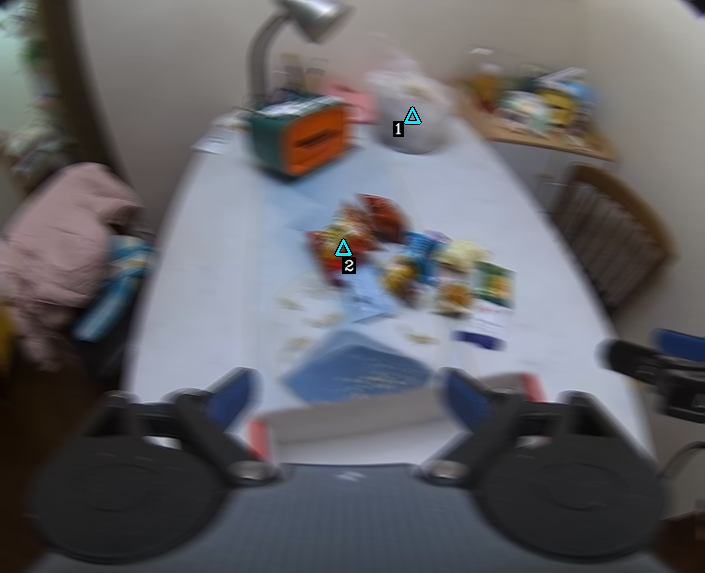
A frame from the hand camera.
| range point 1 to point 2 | 42 cm |
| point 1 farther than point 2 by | 19 cm |
